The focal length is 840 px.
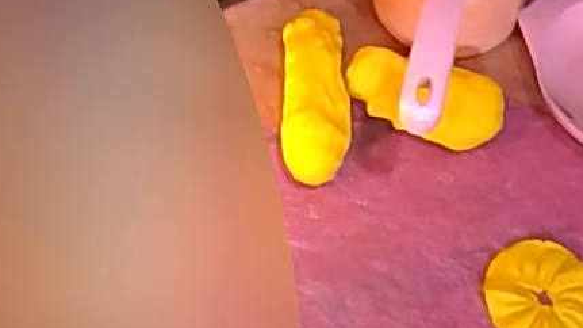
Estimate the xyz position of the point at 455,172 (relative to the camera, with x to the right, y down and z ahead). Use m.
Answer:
(0.116, 0.006, 0.585)

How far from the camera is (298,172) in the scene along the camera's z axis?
56.6cm

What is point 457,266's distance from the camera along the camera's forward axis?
21.56 inches

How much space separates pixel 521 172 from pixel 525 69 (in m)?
0.094

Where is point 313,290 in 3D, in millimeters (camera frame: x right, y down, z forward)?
(14, 82, 545)

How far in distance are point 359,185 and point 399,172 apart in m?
0.031

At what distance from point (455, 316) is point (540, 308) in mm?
56

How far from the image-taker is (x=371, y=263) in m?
0.551

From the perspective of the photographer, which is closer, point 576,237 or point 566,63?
point 576,237

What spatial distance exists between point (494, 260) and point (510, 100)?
140 mm

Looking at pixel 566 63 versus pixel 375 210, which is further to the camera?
pixel 566 63

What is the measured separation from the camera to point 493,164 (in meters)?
0.590

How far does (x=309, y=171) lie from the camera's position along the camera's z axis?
0.562 meters

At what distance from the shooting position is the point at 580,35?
0.645m

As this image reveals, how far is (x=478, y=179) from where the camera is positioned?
58.3cm

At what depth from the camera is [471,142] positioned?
1.909 feet

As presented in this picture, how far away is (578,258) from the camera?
0.550 metres

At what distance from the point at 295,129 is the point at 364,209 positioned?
0.240 ft

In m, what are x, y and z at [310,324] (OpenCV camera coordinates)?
(0.012, 0.102, 0.533)

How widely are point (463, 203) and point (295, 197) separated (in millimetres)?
116
